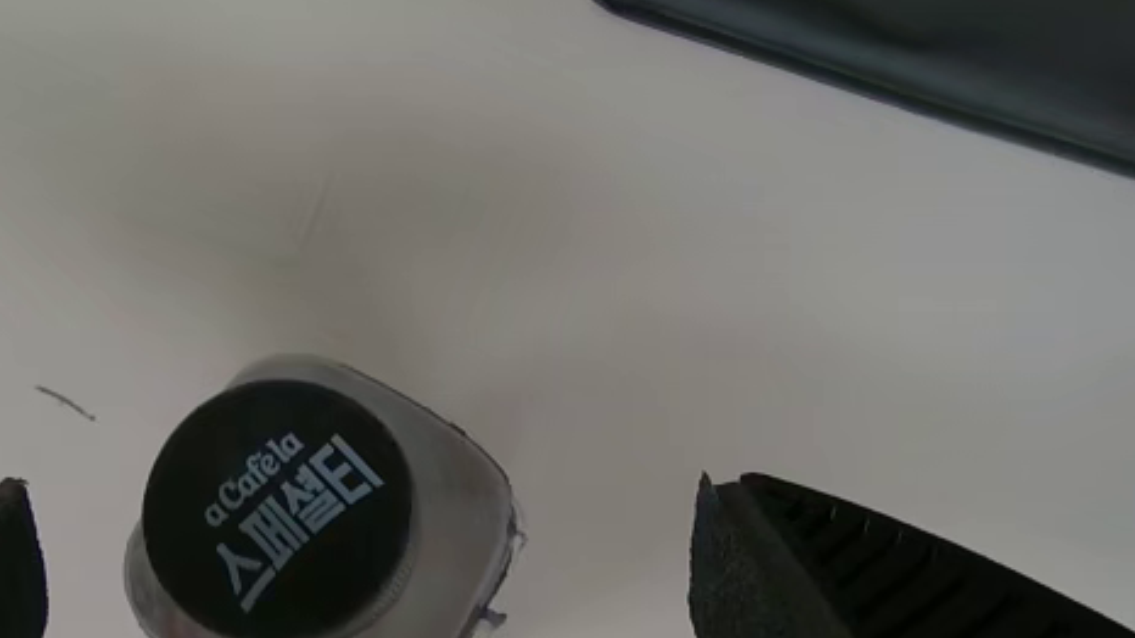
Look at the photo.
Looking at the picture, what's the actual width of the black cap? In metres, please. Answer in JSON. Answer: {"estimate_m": 0.038}
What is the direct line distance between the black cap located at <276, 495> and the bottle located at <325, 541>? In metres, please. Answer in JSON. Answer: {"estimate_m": 0.010}
